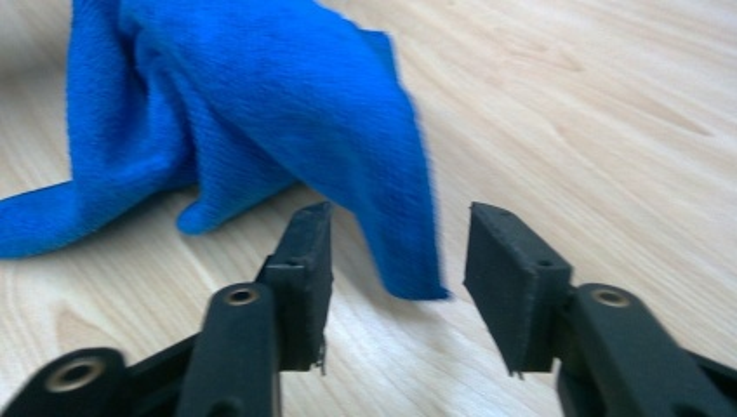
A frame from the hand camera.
Q: What's the z-distance of the spot at (23, 209) from the camera? [centimeters]
A: 16.4 cm.
Q: What is the distance between the camera and the spot at (371, 278)? [centimeters]
A: 15.7 cm.
Q: Please compute the straight-line distance between the spot at (371, 278) and the spot at (103, 261). [centimeters]
A: 11.9 cm.
Q: the spot at (141, 334) or the spot at (473, 37) nearer to camera
A: The spot at (141, 334).
Q: Please report the distance between the lens and the spot at (113, 204). [centimeters]
A: 15.8 cm.
Q: Find the distance between the spot at (699, 127) and the camera. [centimeters]
A: 19.6 cm.
Q: Depth estimate for the spot at (103, 261), please. [centimeters]
A: 16.6 cm.
